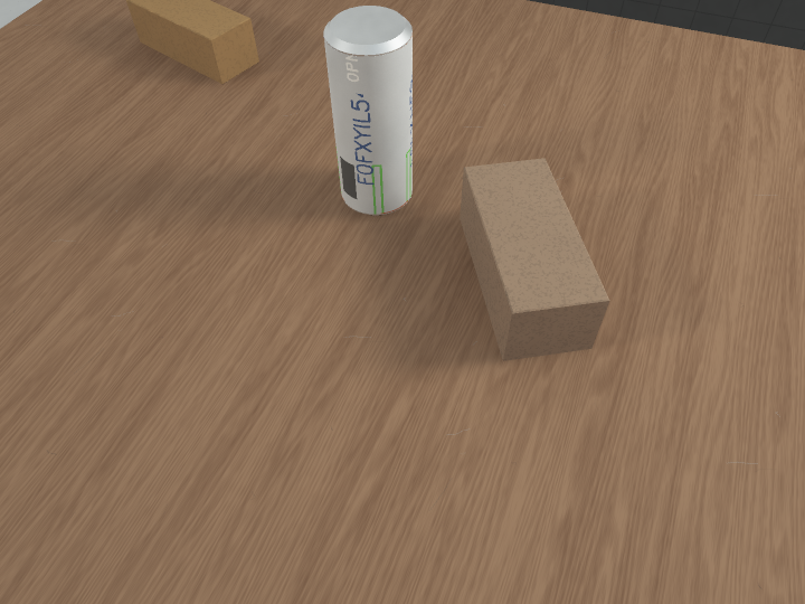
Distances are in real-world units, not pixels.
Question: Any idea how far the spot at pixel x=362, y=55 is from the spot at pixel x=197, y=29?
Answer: roughly 0.258 metres

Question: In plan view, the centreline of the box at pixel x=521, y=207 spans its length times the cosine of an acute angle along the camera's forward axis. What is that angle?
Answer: roughly 8 degrees

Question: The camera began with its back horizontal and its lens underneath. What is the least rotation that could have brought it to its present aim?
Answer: roughly 39 degrees

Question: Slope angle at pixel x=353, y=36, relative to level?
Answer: roughly 0 degrees

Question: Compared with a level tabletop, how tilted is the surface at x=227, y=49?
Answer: roughly 90 degrees

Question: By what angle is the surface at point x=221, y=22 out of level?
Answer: roughly 0 degrees

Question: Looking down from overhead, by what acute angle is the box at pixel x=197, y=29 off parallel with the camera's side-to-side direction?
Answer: roughly 38 degrees

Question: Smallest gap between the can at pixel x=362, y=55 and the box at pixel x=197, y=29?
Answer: roughly 0.176 metres

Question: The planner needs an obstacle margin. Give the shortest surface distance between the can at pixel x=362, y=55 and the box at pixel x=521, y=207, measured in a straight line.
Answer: roughly 0.040 metres

